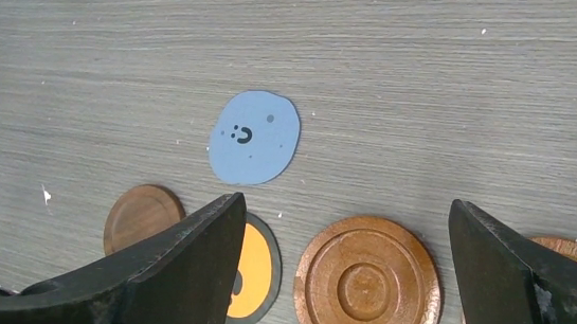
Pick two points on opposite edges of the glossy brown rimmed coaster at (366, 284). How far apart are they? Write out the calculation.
True size ≈ 10.7 cm
Edges: (296, 307), (437, 283)
Size in pixels = √((437 − 296)² + (307 − 283)²) = 143 px
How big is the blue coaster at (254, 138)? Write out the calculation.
True size ≈ 8.1 cm
Edges: (251, 185), (257, 91)
Size in pixels = √((257 − 251)² + (185 − 91)²) = 94 px
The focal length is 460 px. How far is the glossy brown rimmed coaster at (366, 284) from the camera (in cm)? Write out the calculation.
Distance = focal length × true size ÷ size in pixels = 460 × 10.7 ÷ 143 = 34.4 cm
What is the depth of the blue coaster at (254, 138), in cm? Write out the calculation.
Distance = focal length × true size ÷ size in pixels = 460 × 8.1 ÷ 94 = 39.6 cm
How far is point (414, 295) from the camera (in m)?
0.31
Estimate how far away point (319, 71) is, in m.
0.38
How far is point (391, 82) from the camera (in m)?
0.36
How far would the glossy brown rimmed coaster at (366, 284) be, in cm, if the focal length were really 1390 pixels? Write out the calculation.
Distance = focal length × true size ÷ size in pixels = 1390 × 10.7 ÷ 143 = 104.0 cm
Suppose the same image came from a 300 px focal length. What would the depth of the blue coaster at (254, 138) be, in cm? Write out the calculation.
Distance = focal length × true size ÷ size in pixels = 300 × 8.1 ÷ 94 = 25.9 cm
